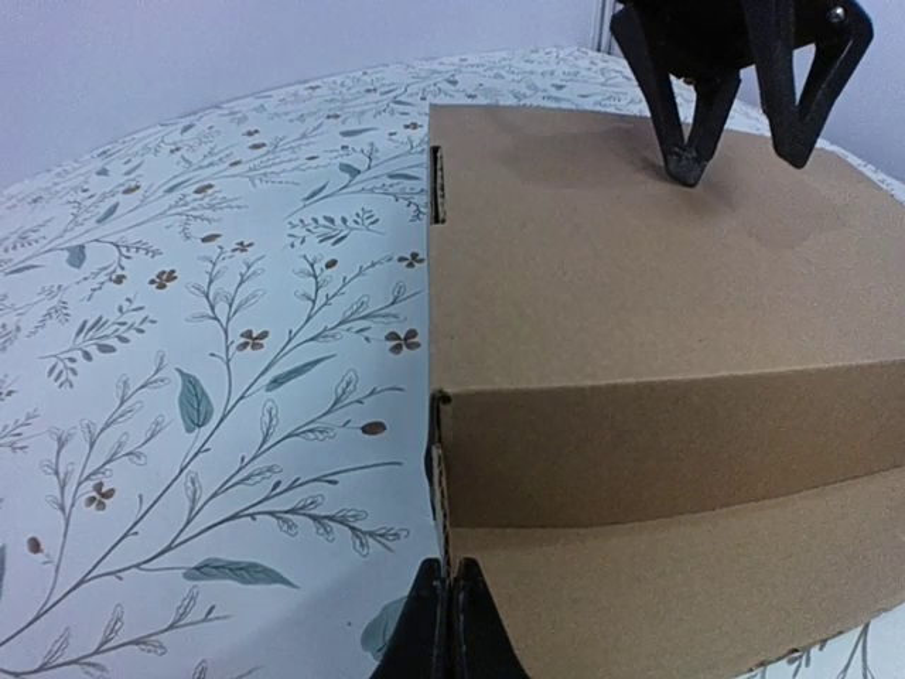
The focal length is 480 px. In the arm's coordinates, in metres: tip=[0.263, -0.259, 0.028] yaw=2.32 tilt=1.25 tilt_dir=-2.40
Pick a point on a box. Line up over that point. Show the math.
Box: at (668, 367)
Spot straight below the gripper: (448, 612)
Gap right in the image ≈ 0.046 m
Gap up in the image ≈ 0.034 m
Image right, in the arm's axes = (cos(yaw), sin(yaw)) = (cos(2.32), sin(2.32)) = (-0.681, 0.732)
Image up, in the arm's axes = (-sin(yaw), cos(yaw)) = (-0.732, -0.681)
Move = gap right × image right + gap up × image up = 0.046 × (-0.681, 0.732) + 0.034 × (-0.732, -0.681) = (-0.056, 0.011) m
Goal = tip + move = (0.263, -0.259) + (-0.056, 0.011) = (0.207, -0.248) m
Length of the move = √((-0.056)² + 0.011²) = 0.057 m
Lined up already (within 0.02 m)? 0.057 ≥ 0.02, so no
